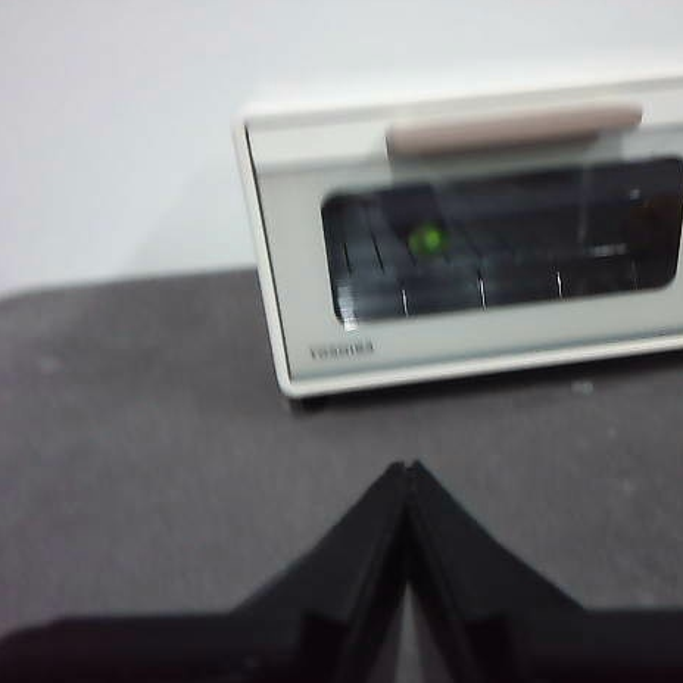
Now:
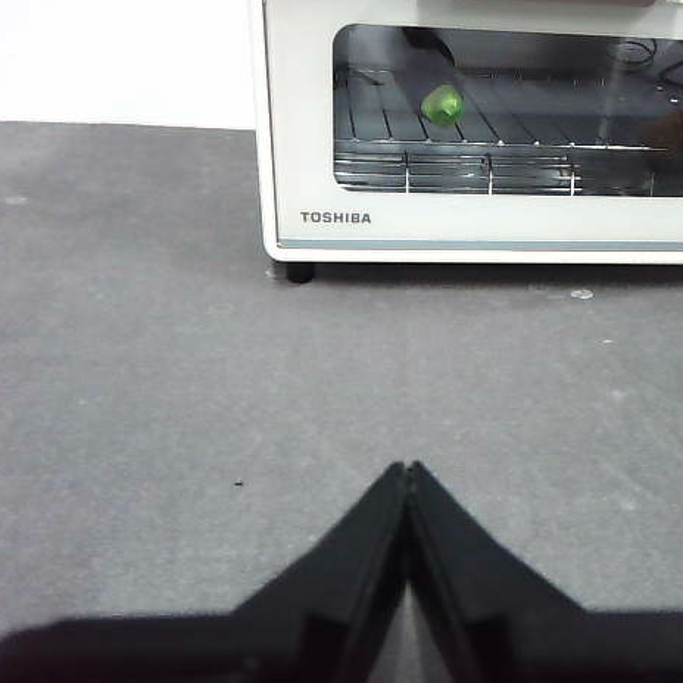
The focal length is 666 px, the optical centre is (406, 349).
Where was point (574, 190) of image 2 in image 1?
[563, 294]
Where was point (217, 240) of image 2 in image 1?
[236, 379]
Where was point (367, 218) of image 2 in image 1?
[371, 347]
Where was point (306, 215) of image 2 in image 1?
[315, 353]
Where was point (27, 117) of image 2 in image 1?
[55, 282]
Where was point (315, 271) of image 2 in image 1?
[328, 403]
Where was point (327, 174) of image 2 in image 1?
[329, 315]
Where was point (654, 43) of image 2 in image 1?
[607, 163]
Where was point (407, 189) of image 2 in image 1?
[406, 313]
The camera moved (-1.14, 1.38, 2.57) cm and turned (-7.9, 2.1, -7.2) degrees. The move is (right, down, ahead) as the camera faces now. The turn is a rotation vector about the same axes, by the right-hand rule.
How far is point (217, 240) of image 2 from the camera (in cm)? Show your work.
Same point in image 1: (236, 379)
Lens distortion: small
Without the rotation = (236, 379) rotated by (7.9, -2.1, 7.2) degrees = (212, 264)
Parallax in y = 264 - 240 = 24 px
Pixels from centre = 264 - 349 = -85 px
Depth = (focal length · move down - pixels from centre · move ahead) / parallax = (666 · 1.38 - (-85) · 2.57) / 24 = (919.08 - (-218.45)) / 24 = 1137.53 / 24 = 47.4 cm
